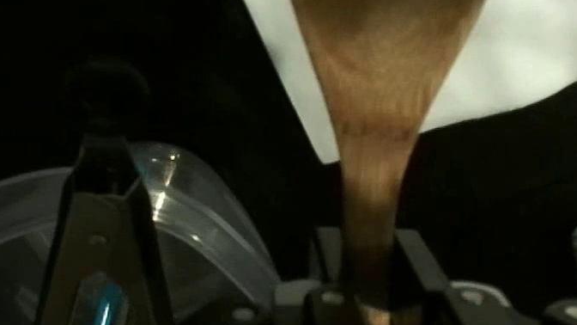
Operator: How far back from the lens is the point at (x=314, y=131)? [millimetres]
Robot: roughly 274 millimetres
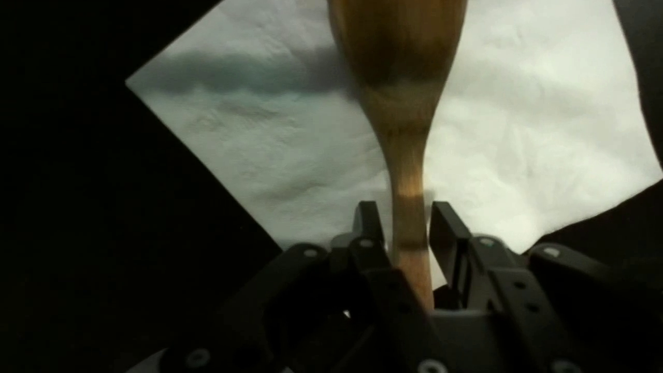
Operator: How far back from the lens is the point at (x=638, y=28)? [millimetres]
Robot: roughly 146 millimetres
